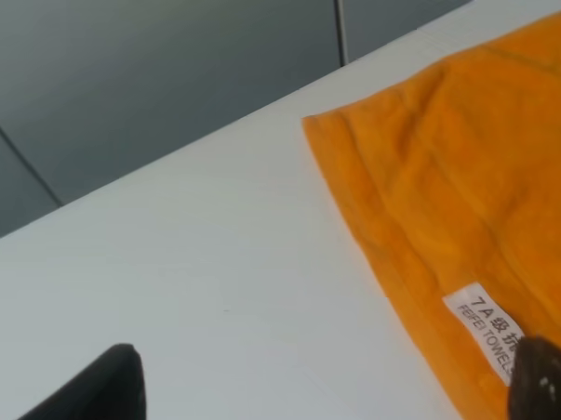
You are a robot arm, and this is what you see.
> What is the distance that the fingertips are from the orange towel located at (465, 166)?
Around 37.0cm to the orange towel located at (465, 166).
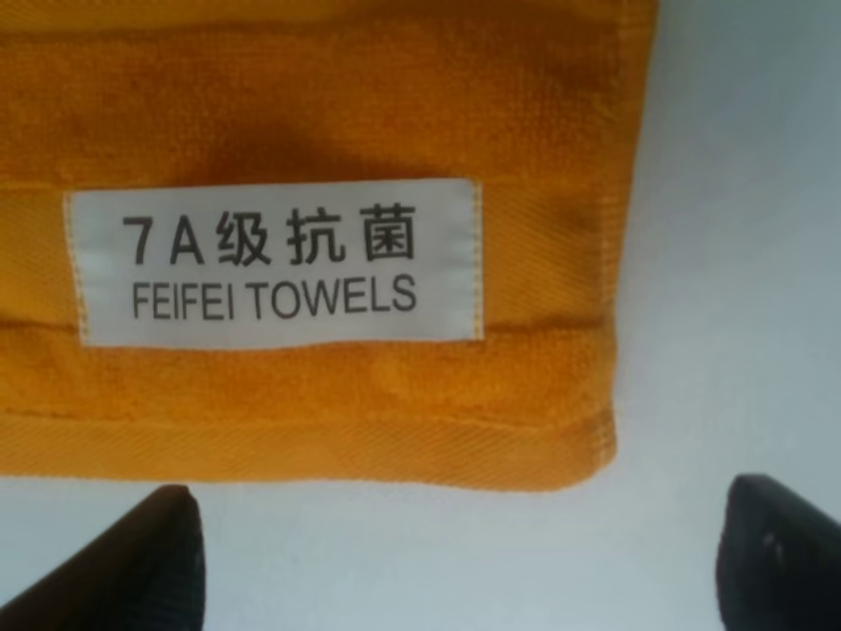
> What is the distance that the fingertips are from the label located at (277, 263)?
Around 5.7cm to the label located at (277, 263).
